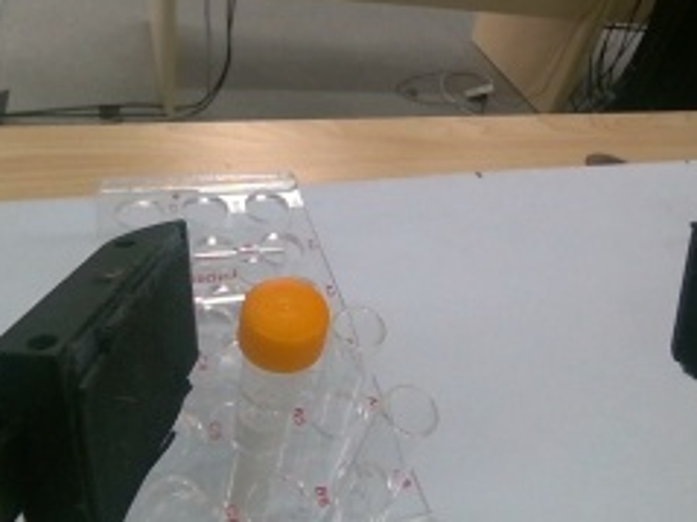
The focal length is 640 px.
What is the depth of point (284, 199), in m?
0.257
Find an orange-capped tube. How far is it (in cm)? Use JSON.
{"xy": [281, 328], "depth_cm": 14.3}
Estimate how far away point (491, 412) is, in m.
0.287
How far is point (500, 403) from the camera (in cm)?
29.2
